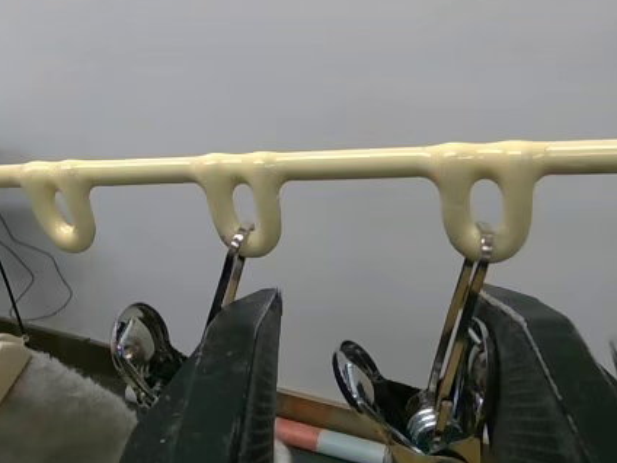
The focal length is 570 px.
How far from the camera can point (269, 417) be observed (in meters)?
0.080

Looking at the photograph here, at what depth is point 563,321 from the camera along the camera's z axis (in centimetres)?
7.9

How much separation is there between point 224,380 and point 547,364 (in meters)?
0.040

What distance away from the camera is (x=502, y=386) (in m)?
0.083

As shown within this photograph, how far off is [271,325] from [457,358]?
3.4cm

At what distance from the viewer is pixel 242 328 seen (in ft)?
0.266

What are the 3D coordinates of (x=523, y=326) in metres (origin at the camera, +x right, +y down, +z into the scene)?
(0.030, 0.014, 0.079)

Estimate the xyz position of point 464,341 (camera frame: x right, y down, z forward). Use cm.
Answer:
(2.7, 1.9, 9.8)

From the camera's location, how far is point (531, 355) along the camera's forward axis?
0.074m

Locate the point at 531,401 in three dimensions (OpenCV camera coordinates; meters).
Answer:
(0.029, 0.022, 0.073)

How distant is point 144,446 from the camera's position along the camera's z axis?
6.4 centimetres

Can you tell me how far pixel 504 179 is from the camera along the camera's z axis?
0.304 ft

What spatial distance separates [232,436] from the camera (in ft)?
0.205

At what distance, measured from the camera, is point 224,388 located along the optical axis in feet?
0.226
